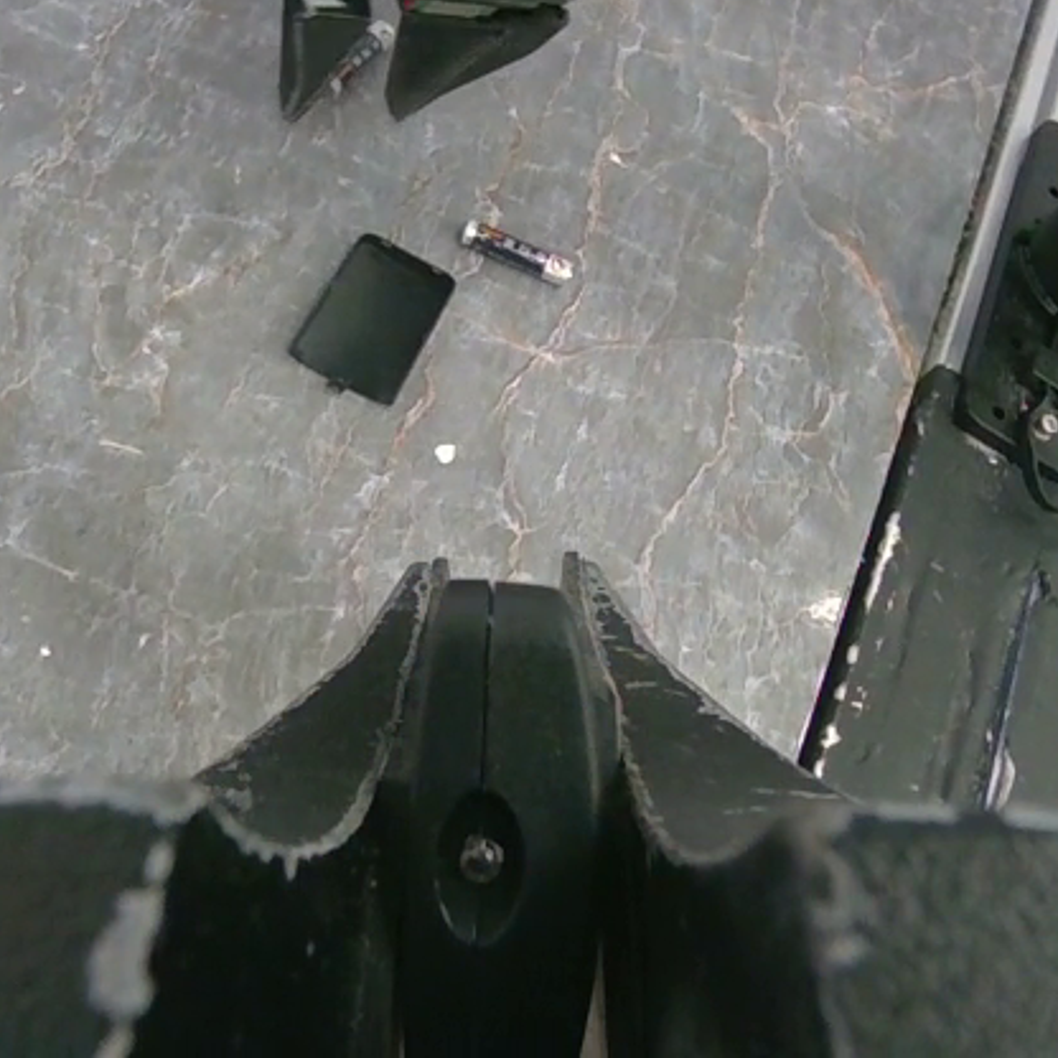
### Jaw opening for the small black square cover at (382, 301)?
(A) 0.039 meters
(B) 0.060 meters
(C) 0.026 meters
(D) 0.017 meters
(A) 0.039 meters

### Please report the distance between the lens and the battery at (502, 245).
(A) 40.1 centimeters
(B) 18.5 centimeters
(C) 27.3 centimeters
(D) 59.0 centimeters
(A) 40.1 centimeters

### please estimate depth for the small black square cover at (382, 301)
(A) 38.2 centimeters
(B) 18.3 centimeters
(A) 38.2 centimeters

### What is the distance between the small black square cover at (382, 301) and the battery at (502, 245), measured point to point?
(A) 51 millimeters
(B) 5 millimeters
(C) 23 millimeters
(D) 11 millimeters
(A) 51 millimeters

